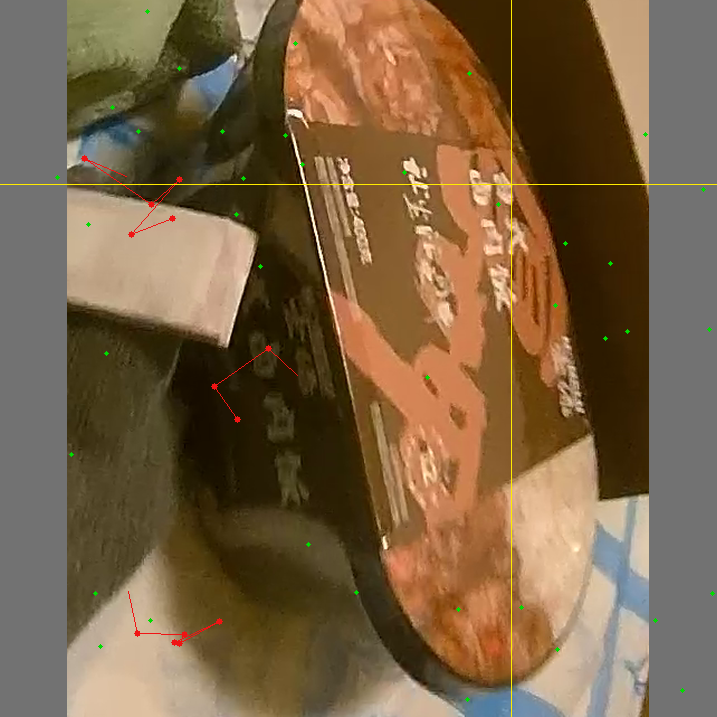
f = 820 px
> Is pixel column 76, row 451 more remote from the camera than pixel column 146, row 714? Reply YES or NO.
NO
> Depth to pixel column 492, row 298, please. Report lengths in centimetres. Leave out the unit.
24.6
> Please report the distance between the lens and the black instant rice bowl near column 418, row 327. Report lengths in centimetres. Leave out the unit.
21.0
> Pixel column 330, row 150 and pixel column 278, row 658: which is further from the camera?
pixel column 278, row 658
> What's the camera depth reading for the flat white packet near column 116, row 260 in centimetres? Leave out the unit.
18.9
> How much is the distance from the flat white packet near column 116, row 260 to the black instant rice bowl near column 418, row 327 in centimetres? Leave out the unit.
7.6
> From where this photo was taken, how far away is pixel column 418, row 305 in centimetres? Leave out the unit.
21.2
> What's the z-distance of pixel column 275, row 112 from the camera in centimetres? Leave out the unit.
19.0
